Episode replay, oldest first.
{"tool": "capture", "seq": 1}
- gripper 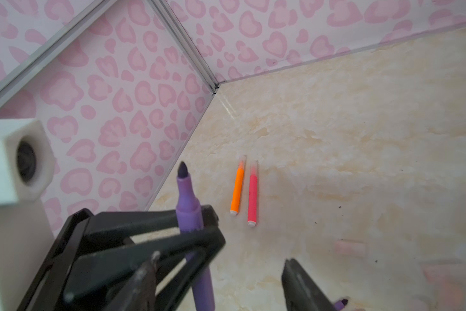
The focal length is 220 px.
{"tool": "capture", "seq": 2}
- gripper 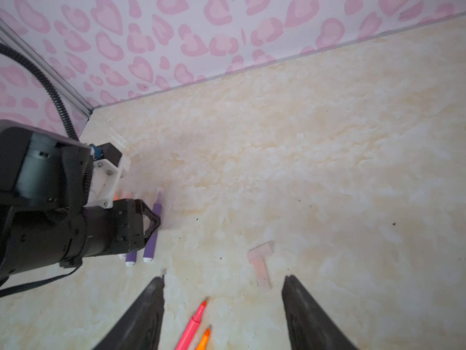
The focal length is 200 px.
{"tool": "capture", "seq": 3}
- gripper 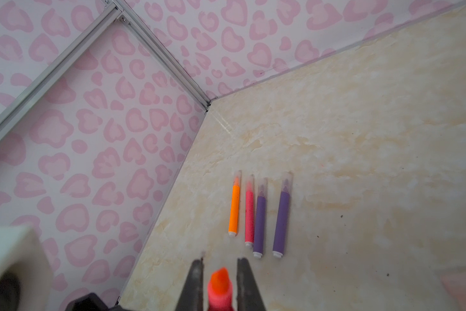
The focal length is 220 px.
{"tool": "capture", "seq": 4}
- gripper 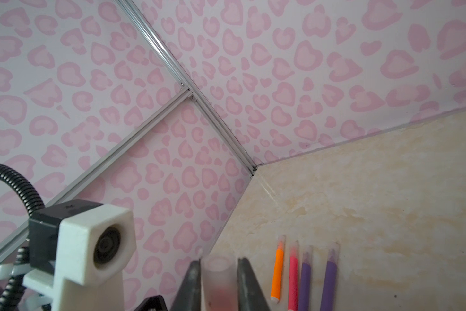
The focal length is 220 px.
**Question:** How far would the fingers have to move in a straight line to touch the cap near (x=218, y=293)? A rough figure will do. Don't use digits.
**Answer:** eight millimetres

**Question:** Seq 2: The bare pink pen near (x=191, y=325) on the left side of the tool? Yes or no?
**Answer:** yes

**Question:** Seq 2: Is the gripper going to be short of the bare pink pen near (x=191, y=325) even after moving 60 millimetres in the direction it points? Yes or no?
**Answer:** yes

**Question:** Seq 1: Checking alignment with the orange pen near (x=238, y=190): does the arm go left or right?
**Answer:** right

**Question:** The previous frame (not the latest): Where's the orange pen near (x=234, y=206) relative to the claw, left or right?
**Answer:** right

